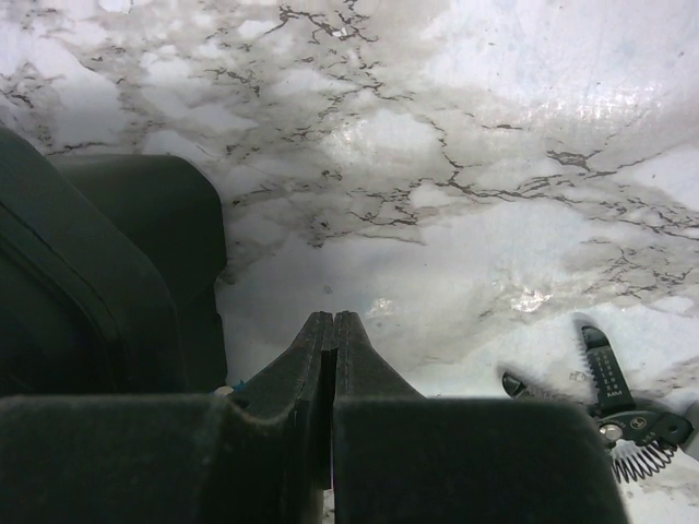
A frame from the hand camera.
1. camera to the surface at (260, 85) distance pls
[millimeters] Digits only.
166
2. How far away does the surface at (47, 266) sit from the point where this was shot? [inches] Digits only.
3
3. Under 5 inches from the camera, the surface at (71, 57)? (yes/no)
no
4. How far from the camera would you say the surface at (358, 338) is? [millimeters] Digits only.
112
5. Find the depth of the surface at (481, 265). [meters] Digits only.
0.17
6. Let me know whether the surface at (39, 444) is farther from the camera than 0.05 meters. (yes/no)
no
